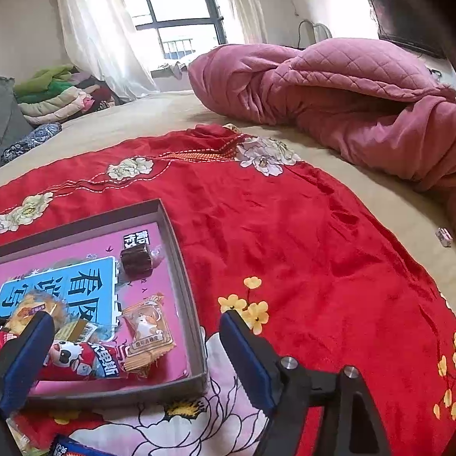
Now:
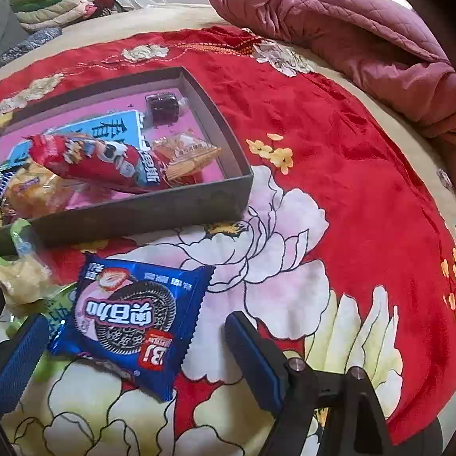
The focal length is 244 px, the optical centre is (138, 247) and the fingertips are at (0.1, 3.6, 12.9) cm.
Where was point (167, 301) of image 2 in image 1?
out of view
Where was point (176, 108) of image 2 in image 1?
[149, 262]
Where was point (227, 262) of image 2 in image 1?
[180, 445]
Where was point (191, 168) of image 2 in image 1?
[148, 360]
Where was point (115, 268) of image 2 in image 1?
[76, 453]
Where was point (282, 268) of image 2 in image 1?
[233, 448]
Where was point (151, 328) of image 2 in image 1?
out of view
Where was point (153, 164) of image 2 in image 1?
[111, 358]
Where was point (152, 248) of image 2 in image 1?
[114, 427]
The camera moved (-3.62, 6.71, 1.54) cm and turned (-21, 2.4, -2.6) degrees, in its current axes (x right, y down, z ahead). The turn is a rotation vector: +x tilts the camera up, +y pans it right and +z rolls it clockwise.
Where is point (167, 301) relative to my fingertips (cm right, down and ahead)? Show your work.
In image 1: out of view, so can't triangulate
Depth by eye: about 11.4 cm
Right of the camera = (x - centre x) * depth / focal length = (167 - 138) * 11.4 / 244 = 1.4 cm
Down from the camera = (y - centre y) * depth / focal length = (301 - 247) * 11.4 / 244 = 2.5 cm
From the fingertips = (right, down, depth) - fingertips = (1.4, 2.5, 11.4) - (0.1, 3.6, 12.9) = (1.3, -1.1, -1.5) cm
If I closed now, would that point be between the fingertips? maybe
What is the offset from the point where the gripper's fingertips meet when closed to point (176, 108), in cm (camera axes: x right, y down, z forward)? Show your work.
In image 1: (149, 262)
Lens distortion: too large to triangulate
Depth by eye: about 21.1 cm
Right of the camera: about 3.8 cm
Down from the camera: about -13.8 cm
From the fingertips = (right, down, depth) - fingertips = (3.8, -13.8, 21.1) - (0.1, 3.6, 12.9) = (3.7, -17.4, 8.2) cm
If I closed now, would that point be between the fingertips? no
